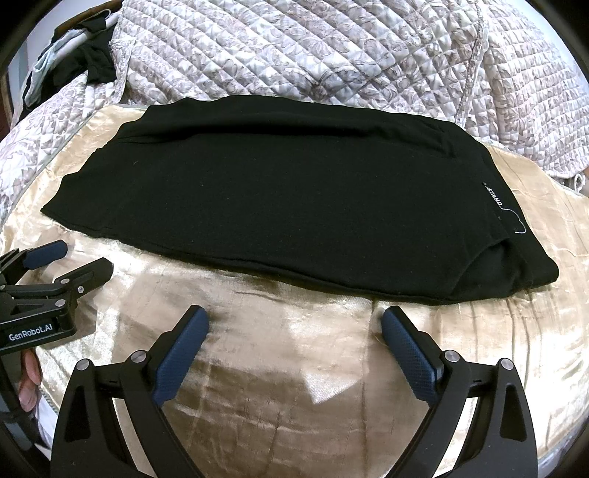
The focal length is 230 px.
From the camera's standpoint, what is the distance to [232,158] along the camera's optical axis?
0.658 ft

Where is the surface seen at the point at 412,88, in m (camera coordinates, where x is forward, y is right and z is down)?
(0.305, 0.226, -0.300)

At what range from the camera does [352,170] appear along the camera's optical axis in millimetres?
183

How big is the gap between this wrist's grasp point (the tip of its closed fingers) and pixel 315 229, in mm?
49

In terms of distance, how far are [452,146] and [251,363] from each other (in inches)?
12.53

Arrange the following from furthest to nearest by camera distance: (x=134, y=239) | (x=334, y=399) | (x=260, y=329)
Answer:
(x=134, y=239) → (x=260, y=329) → (x=334, y=399)

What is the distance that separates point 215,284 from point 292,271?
0.043 m

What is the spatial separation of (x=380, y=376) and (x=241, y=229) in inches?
4.53

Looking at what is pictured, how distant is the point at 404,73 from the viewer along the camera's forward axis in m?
0.283

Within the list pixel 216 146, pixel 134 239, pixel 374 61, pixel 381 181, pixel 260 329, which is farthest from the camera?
pixel 374 61

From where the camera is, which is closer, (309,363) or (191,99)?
(309,363)

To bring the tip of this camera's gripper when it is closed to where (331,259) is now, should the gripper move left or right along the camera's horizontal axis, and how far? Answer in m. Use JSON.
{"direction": "right", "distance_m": 0.020}

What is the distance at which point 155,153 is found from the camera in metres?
0.236

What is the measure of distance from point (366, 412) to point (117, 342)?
0.137 meters

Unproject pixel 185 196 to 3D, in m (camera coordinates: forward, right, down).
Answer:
(0.165, -0.087, -0.041)

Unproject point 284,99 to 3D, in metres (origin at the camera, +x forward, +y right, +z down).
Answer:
(0.310, -0.014, -0.237)

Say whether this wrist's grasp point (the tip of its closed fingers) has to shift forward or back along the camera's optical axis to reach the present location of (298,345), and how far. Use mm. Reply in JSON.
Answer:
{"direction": "back", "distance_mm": 30}

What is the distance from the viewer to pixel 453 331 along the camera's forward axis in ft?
0.312

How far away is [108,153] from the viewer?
9.53 inches

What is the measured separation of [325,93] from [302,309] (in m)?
0.388

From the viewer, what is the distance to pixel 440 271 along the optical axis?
4.41 inches

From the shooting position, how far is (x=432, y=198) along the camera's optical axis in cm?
15.7

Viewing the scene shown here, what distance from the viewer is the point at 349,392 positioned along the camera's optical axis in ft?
0.274

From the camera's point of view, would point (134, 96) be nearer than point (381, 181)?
No

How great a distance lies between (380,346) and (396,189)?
0.124 m

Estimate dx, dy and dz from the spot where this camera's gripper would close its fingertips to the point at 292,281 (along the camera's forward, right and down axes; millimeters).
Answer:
(-8, -1, -17)
